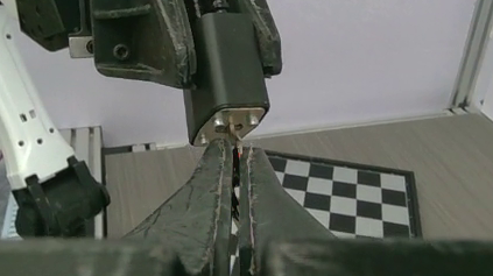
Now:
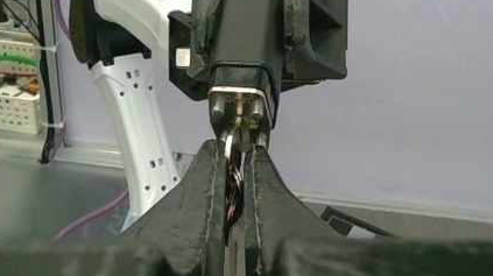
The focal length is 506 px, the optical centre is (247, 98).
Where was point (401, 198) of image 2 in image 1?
[284, 126]
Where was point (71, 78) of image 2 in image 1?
out of view
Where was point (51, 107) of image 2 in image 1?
out of view
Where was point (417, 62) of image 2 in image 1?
out of view
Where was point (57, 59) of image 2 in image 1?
out of view
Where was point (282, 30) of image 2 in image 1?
moved
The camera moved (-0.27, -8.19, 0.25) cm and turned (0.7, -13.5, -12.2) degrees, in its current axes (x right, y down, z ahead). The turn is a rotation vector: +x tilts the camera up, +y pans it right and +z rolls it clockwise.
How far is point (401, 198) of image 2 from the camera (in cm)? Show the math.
Match in image 1: (284, 126)
Lens distortion: small
Without the rotation = (284, 126) rotated by (-0.7, 13.5, 12.2) degrees = (400, 154)
Shift in y = 154 - 198 = -44 px
Pixels from centre = 154 - 98 = 56 px
Depth = (focal length × move down - pixels from centre × move ahead) / shift = (506 × (-8.19) - 56 × 0.25) / (-44) = (-4144.14 - 14) / (-44) = -4158.14 / (-44) = 94.5 cm
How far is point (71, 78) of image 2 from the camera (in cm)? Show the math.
Match in image 1: out of view, so can't triangulate
Depth by eye ≈ 83.8 cm
